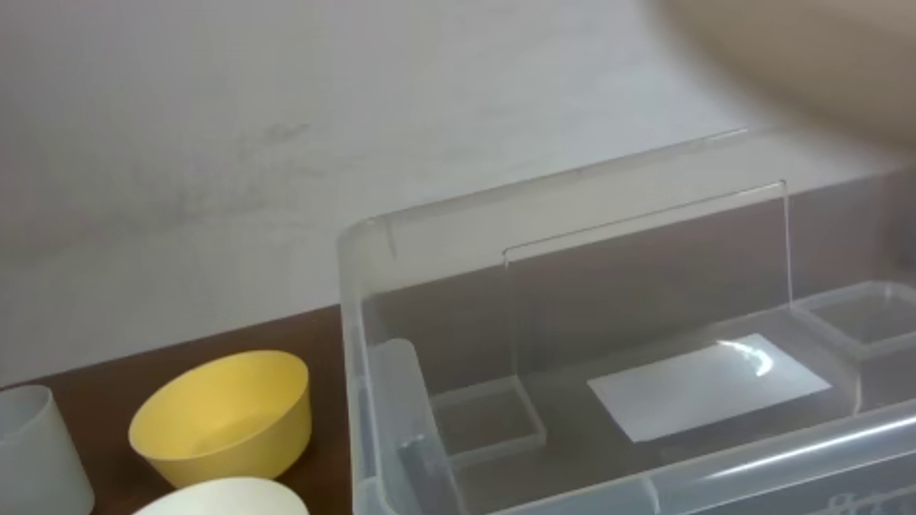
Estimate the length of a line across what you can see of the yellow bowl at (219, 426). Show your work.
Physical span: about 11.3 cm
Edge pixels: (131, 428), (308, 409)
Span in the image = sqrt((308 - 131)^2 + (428 - 409)^2) = 178 px
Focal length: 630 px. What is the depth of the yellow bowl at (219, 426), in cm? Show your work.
Distance from the camera = focal length * physical span / span in the image = 630 * 11.3 / 178 = 40.0 cm
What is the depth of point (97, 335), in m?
0.63
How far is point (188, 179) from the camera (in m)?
0.57
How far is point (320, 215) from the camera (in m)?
0.60
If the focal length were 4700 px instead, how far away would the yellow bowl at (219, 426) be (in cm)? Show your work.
Distance from the camera = focal length * physical span / span in the image = 4700 * 11.3 / 178 = 298.4 cm
